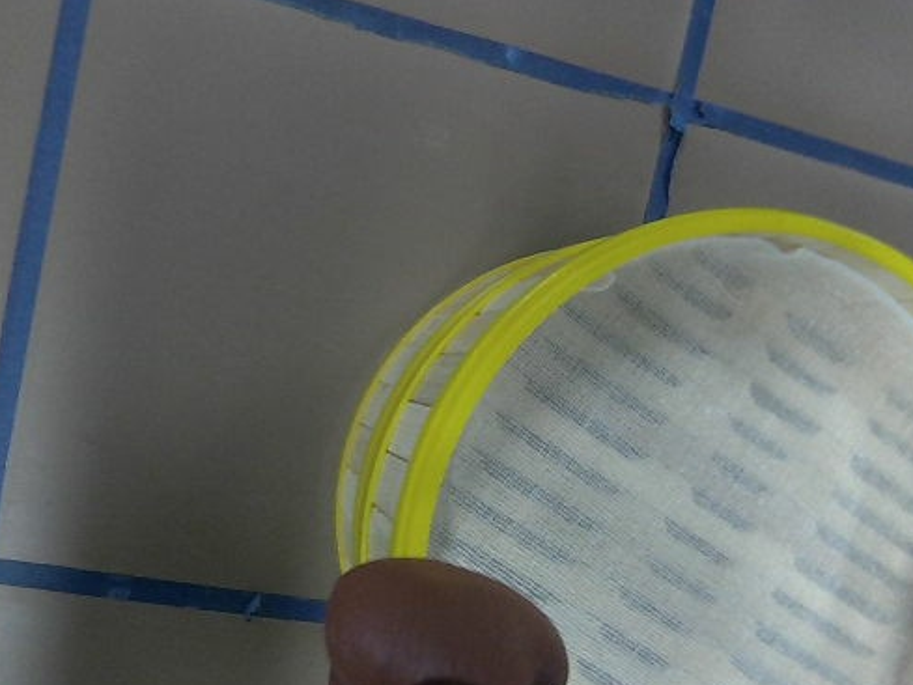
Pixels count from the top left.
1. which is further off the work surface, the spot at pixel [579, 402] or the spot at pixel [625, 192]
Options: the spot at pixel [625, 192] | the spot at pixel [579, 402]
the spot at pixel [579, 402]
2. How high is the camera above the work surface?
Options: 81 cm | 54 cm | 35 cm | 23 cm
35 cm
